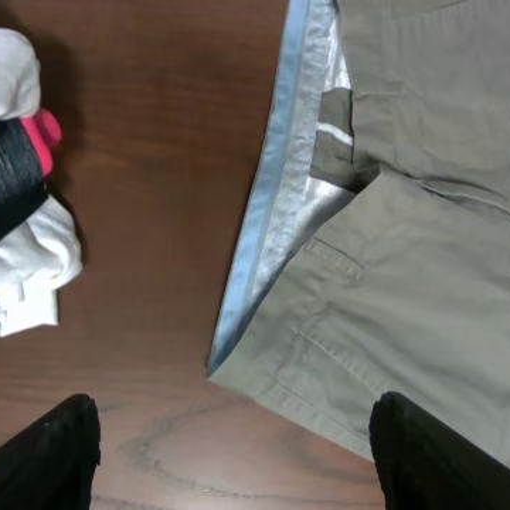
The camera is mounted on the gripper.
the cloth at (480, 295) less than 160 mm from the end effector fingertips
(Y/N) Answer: N
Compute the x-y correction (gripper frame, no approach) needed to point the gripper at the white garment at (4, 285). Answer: 150 mm left; 76 mm down
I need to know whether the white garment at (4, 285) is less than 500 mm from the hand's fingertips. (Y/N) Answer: Y
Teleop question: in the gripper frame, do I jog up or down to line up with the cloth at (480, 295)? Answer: down
